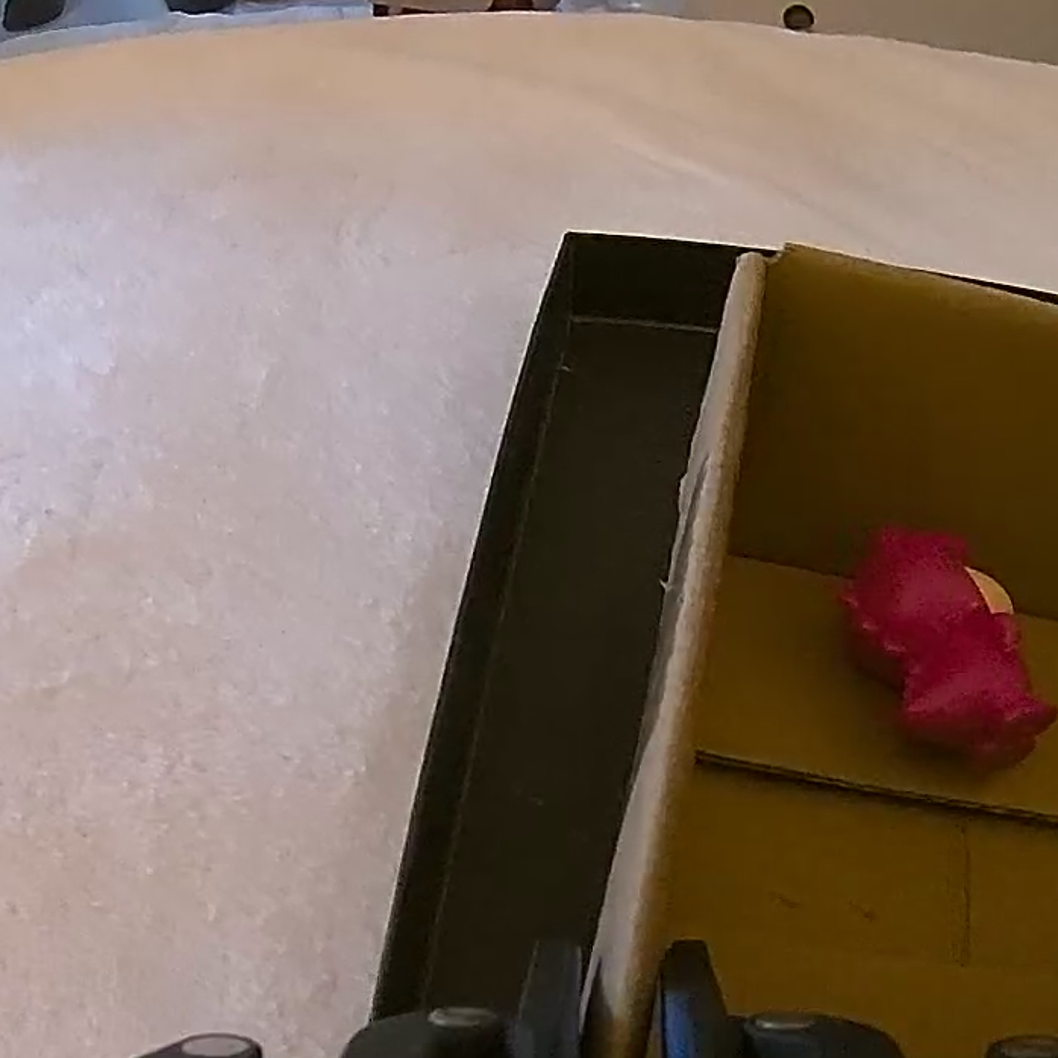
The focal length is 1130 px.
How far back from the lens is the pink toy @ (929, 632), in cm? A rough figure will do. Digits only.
24
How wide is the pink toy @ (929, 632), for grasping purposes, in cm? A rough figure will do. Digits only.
3
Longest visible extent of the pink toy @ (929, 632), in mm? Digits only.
61
